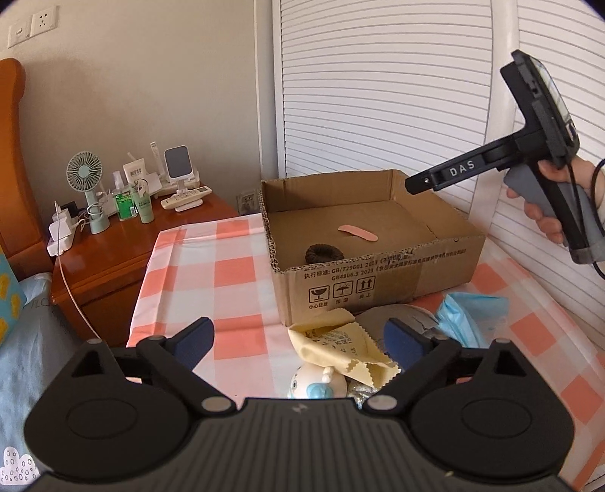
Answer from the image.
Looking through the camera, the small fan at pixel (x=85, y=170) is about 53.1 cm away.
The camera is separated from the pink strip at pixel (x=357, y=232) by 40.9 cm.
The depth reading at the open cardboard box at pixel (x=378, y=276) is 27.7 cm.
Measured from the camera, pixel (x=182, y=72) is 70.9 cm away.
